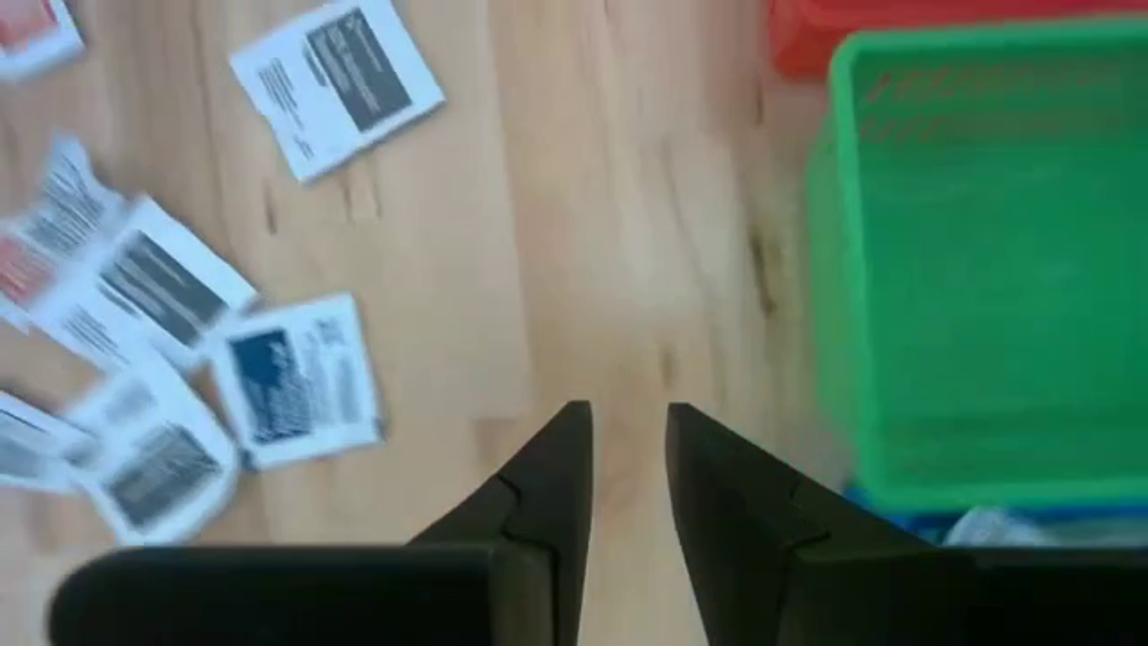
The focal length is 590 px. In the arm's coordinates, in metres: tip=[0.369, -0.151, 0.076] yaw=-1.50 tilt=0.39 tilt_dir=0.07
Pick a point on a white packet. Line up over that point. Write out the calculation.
White packet: at (336, 79)
Going straight down, the gripper lands at: (609, 393)
Gap right in the image ≈ -0.092 m
Gap up in the image ≈ 0.104 m
Image right, in the arm's axes = (cos(yaw), sin(yaw)) = (cos(-1.50), sin(-1.50)) = (0.071, -0.997)
Image up, in the arm's axes = (-sin(yaw), cos(yaw)) = (0.997, 0.071)
Move = gap right · image right + gap up · image up = -0.092 · (0.071, -0.997) + 0.104 · (0.997, 0.071) = (0.097, 0.099) m
New position = tip + move = (0.369, -0.151) + (0.097, 0.099) = (0.466, -0.052) m
Distance to move = √(0.097² + 0.099²) = 0.139 m
Lined up before the move (within 0.02 m)? 0.139 ≥ 0.02, so no
